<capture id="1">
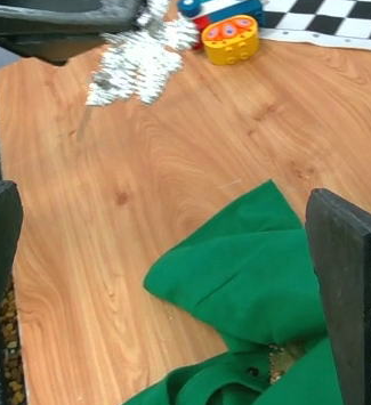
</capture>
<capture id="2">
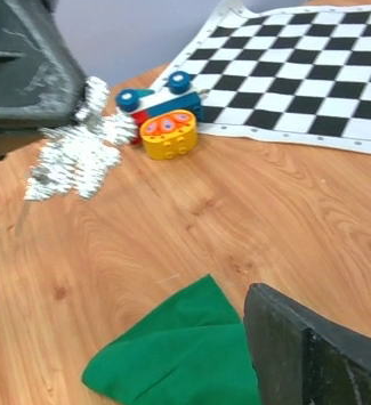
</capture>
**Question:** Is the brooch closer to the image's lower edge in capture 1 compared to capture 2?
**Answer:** no

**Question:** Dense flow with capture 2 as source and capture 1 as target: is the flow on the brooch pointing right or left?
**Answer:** right

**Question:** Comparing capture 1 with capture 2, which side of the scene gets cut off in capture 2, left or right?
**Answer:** left

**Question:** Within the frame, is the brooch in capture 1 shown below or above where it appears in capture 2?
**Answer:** above

